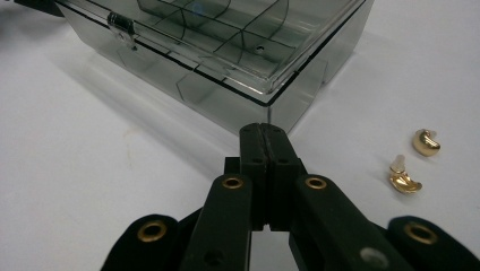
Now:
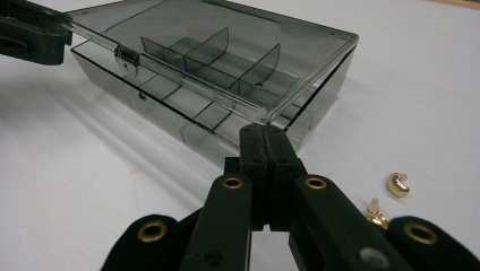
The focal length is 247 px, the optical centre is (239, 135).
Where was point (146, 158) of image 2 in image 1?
[141, 119]
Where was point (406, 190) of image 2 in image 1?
[437, 147]
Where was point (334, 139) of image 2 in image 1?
[351, 96]
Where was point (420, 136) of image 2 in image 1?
[451, 90]
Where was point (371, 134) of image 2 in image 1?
[394, 90]
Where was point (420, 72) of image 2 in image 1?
[451, 23]
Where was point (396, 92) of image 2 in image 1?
[422, 44]
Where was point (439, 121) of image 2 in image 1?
[475, 74]
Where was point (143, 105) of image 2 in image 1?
[135, 59]
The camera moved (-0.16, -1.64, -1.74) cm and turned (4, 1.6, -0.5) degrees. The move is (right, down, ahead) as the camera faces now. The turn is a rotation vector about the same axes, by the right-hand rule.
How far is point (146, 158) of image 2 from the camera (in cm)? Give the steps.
In image 1: (141, 119)
Lens distortion: small
Without the rotation = (141, 119) rotated by (-4, -1.6, 0.5) degrees = (133, 135)
Disparity in y = 135 − 158 = -23 px
Pixels from centre = 135 − 135 = 0 px
Depth = (focal length × move down − pixels from centre × move ahead) ÷ disparity = (247 × (-1.64) − 0 × (-1.74)) ÷ (-23) = (-405.08 − 0) ÷ (-23) = -405.08 ÷ (-23) = 17.6 cm
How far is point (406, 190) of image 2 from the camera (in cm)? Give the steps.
In image 1: (437, 147)
Lens distortion: small
Without the rotation = (437, 147) rotated by (-4, -1.6, 0.5) degrees = (427, 166)
Disparity in y = 166 − 190 = -24 px
Pixels from centre = 166 − 135 = 31 px
Depth = (focal length × move down − pixels from centre × move ahead) ÷ disparity = (247 × (-1.64) − 31 × (-1.74)) ÷ (-24) = (-405.08 − (-53.94)) ÷ (-24) = -351.14 ÷ (-24) = 14.6 cm
